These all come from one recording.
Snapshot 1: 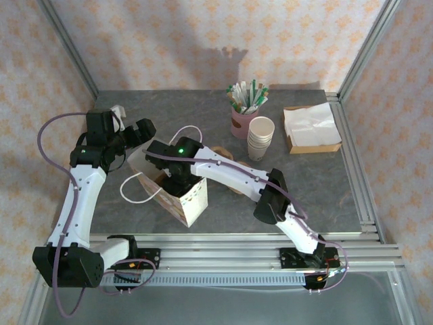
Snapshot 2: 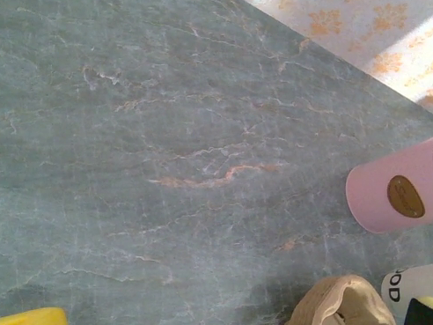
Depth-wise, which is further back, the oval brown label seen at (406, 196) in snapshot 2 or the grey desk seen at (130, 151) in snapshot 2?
oval brown label

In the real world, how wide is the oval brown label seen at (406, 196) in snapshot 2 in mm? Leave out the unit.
34

